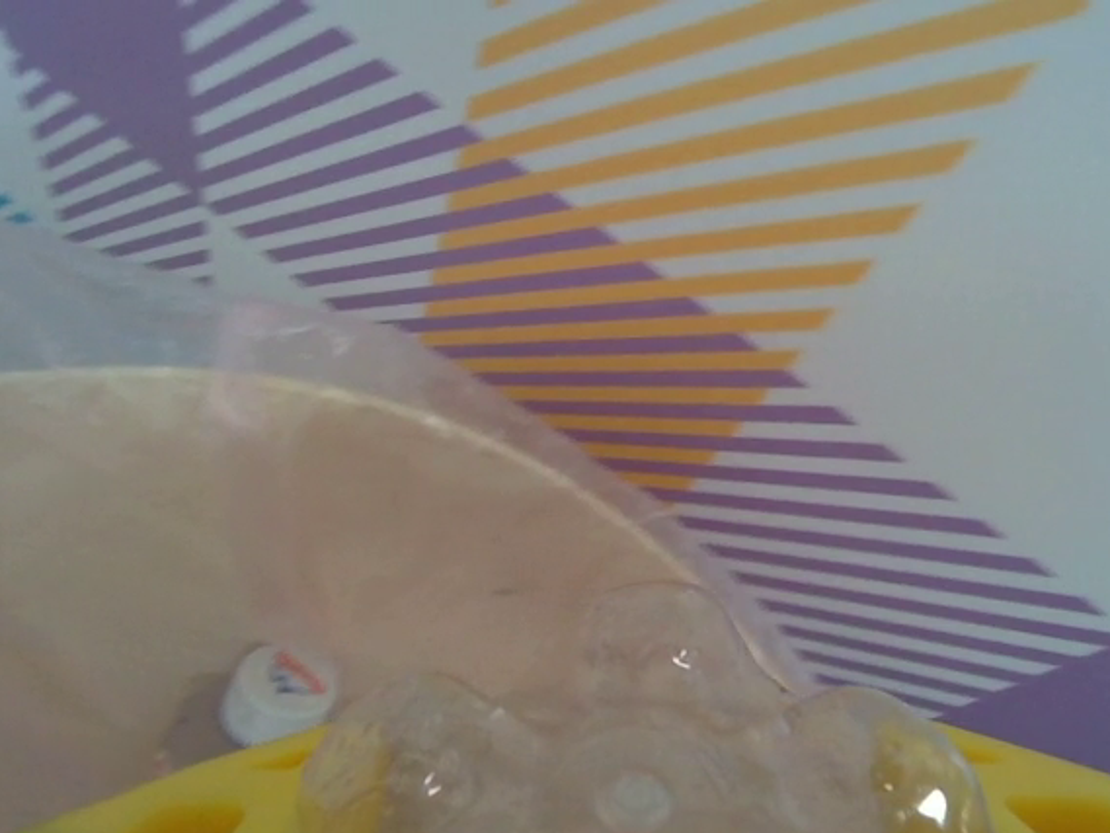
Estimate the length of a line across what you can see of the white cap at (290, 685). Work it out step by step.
Real span ~ 3.8 cm
Opposite edges: (219, 709), (333, 671)
Apparent span = sqrt((333 - 219)**2 + (709 - 671)**2) = 120 px
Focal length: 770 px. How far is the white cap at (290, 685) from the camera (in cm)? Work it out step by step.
Distance from the camera = focal length * real span / apparent span = 770 * 3.8 / 120 = 24.4 cm
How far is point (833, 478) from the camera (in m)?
0.17
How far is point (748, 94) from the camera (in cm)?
13.0
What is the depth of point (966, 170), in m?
0.12
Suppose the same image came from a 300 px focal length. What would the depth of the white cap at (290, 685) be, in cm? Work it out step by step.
Distance from the camera = focal length * real span / apparent span = 300 * 3.8 / 120 = 9.5 cm
